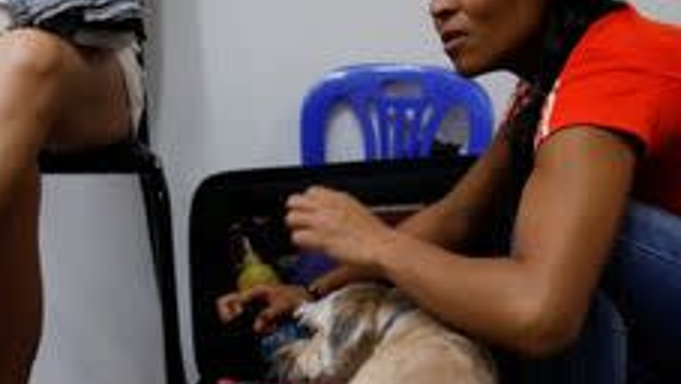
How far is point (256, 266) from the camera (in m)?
1.939
